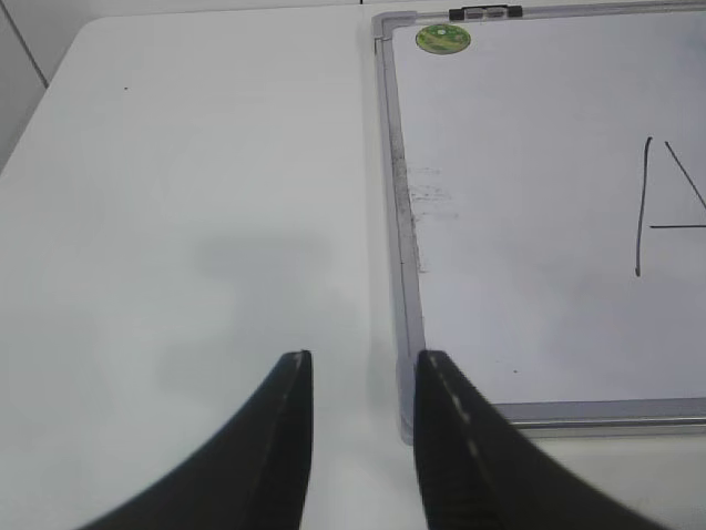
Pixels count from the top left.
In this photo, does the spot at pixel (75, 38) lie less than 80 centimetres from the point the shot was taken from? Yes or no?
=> Yes
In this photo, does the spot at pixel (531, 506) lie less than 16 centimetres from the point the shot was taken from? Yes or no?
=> Yes
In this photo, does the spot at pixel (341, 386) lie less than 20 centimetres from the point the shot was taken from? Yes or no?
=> No
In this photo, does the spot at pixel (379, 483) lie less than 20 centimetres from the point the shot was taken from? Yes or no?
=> No
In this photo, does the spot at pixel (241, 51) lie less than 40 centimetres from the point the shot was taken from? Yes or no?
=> No
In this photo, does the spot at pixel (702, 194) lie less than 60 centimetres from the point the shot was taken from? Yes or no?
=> Yes
